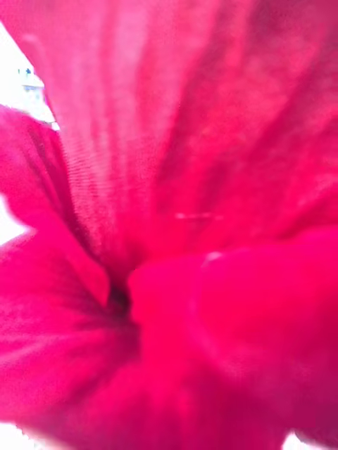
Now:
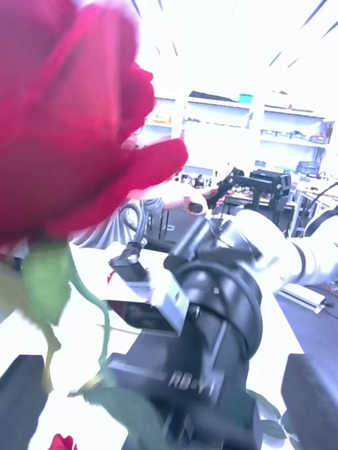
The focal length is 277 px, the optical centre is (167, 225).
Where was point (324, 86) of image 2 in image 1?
out of view
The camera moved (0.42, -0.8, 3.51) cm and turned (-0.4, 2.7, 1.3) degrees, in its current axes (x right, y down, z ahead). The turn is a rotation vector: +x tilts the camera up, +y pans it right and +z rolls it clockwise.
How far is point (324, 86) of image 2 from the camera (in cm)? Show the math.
In image 1: out of view, so can't triangulate
Depth by eye ≈ 440.2 cm
